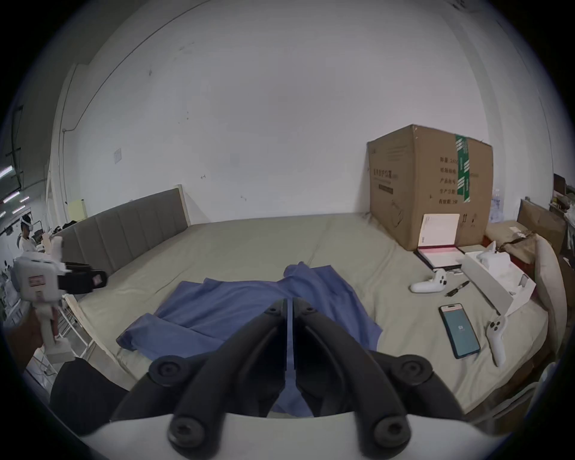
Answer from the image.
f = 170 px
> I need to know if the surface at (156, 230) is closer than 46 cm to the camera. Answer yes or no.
No.
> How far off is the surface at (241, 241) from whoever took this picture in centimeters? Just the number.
87.6
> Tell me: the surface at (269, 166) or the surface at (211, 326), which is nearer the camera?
surface at (211, 326)
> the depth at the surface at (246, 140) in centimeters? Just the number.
108.9
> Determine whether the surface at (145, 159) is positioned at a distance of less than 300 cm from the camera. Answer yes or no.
Yes.
